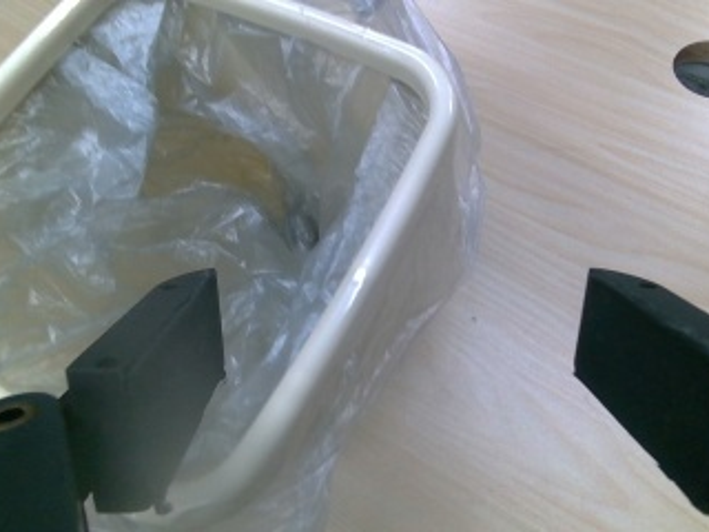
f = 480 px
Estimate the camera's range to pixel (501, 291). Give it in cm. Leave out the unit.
27.8
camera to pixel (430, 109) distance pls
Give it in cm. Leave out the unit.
14.8
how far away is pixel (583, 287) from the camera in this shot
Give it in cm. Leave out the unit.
27.4
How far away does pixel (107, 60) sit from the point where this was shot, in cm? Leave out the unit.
18.6
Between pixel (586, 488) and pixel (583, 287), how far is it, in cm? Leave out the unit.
10.6
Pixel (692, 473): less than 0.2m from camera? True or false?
True.
